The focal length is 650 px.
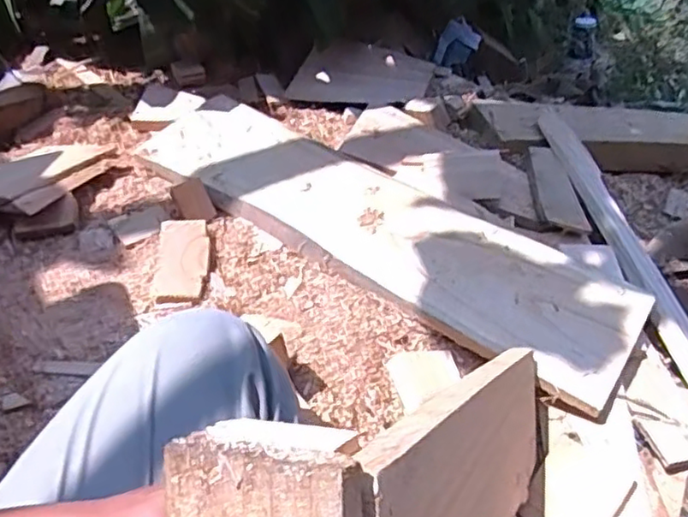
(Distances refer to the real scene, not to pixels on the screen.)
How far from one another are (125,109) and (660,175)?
2.871 feet

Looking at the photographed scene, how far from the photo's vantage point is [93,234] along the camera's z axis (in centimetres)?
78.3

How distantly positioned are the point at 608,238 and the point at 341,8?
0.56 metres

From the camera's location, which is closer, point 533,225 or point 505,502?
point 505,502

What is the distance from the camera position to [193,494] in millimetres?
294

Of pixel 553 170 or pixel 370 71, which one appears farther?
pixel 370 71

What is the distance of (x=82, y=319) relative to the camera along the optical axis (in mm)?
709

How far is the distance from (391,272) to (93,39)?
759 mm

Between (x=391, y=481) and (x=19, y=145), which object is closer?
(x=391, y=481)

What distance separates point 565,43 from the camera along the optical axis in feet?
4.46

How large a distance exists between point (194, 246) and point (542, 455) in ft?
1.46

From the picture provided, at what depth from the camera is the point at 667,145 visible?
1.06 m

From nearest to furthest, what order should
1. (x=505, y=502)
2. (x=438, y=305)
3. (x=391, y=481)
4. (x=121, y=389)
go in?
(x=391, y=481), (x=121, y=389), (x=505, y=502), (x=438, y=305)

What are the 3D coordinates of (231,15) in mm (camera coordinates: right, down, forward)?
(-182, -392, 1046)

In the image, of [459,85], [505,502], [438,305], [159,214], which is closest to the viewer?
[505,502]

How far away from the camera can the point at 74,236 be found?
2.558 feet

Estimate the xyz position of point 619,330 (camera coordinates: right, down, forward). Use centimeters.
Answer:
(29.6, 7.8, 69.3)

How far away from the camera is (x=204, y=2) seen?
3.365 ft

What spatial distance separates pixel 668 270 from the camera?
2.891ft

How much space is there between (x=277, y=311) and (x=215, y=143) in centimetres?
29.8

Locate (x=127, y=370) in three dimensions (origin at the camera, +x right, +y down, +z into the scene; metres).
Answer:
(-0.147, 0.076, 0.439)

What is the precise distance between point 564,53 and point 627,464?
3.262ft

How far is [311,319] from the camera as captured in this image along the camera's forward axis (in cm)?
71.5
